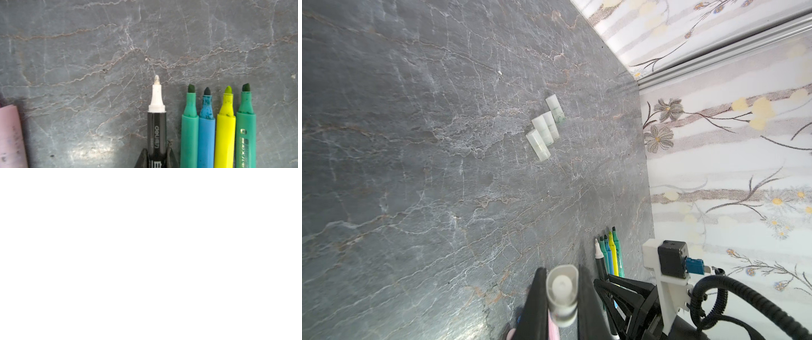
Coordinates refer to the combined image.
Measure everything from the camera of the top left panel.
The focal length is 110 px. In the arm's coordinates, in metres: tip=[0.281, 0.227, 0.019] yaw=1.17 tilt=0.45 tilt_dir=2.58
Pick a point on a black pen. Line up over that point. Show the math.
Black pen: pixel (156, 129)
Spot straight below the gripper: (155, 155)
Offset right in the picture ≈ 0.001 m
Offset up in the picture ≈ 0.024 m
Picture right, in the arm's axes = (cos(yaw), sin(yaw)) = (cos(1.17), sin(1.17)) = (0.390, 0.921)
Picture up, in the arm's axes = (-sin(yaw), cos(yaw)) = (-0.921, 0.390)
Move = offset right × picture right + offset up × picture up = 0.001 × (0.390, 0.921) + 0.024 × (-0.921, 0.390) = (-0.022, 0.010) m
New position = tip + move = (0.281, 0.227) + (-0.022, 0.010) = (0.259, 0.237) m
Distance to move = √((-0.022)² + 0.010²) = 0.024 m
Lined up already (within 0.02 m)? 0.024 ≥ 0.02, so no
